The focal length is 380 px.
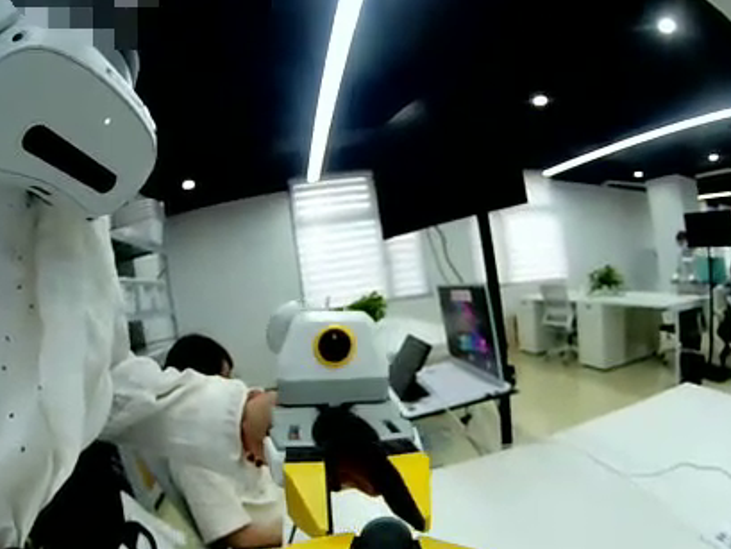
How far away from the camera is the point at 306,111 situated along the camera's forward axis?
3250 millimetres

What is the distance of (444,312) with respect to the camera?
3.618 feet

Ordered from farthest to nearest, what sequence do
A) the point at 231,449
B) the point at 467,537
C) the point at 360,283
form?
the point at 360,283, the point at 467,537, the point at 231,449

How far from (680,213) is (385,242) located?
4692 millimetres

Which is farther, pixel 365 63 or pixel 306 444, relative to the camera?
pixel 365 63

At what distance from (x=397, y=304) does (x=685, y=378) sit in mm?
3547

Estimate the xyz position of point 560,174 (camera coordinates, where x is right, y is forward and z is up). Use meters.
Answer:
(2.941, 5.210, 1.686)

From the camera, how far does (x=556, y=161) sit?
476.5cm

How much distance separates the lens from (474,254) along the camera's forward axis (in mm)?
4945

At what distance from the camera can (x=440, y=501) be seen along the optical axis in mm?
556

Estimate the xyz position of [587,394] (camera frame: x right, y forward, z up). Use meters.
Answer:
(1.990, 2.851, -0.981)

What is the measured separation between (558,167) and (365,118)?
116.16 inches

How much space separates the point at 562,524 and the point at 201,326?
458.3 centimetres

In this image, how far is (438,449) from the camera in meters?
2.311

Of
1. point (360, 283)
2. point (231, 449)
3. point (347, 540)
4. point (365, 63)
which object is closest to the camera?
point (347, 540)

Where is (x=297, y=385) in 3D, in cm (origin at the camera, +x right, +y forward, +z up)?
(-4.5, 23.9, -7.2)

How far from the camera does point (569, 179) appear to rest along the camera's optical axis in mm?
5302

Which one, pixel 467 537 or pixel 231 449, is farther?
pixel 467 537

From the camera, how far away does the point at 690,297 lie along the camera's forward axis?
2894 millimetres

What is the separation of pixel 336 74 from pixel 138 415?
2.306 meters

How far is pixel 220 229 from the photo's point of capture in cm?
454.6

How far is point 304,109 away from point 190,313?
276.3 cm

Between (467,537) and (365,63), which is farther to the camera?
(365,63)
